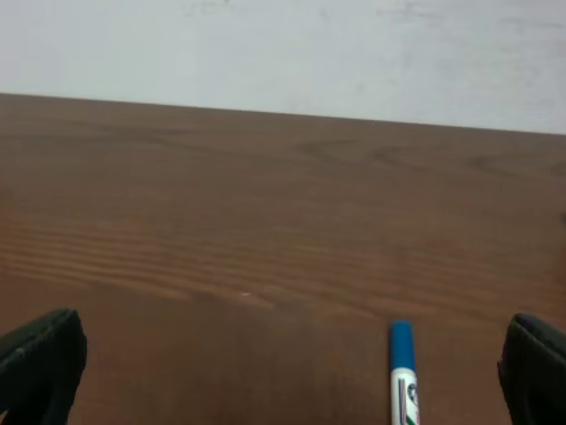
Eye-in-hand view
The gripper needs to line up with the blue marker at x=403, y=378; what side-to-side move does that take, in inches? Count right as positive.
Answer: 2.7
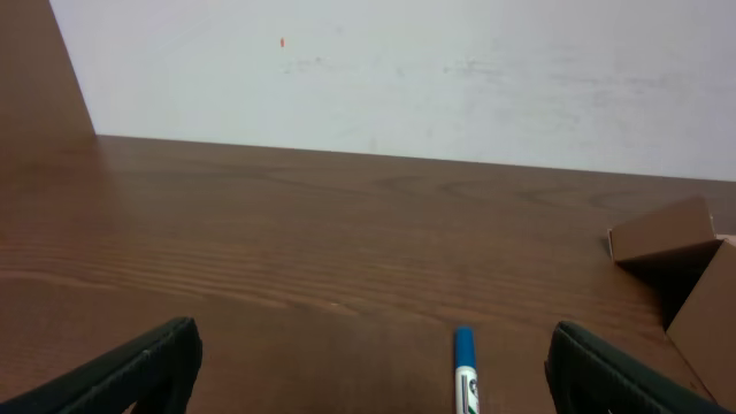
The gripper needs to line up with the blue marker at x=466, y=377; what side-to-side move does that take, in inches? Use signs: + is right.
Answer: 2.6
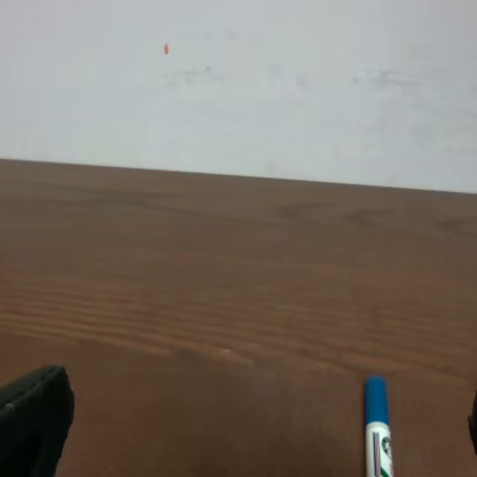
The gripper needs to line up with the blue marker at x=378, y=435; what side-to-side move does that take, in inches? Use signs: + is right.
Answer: 2.6
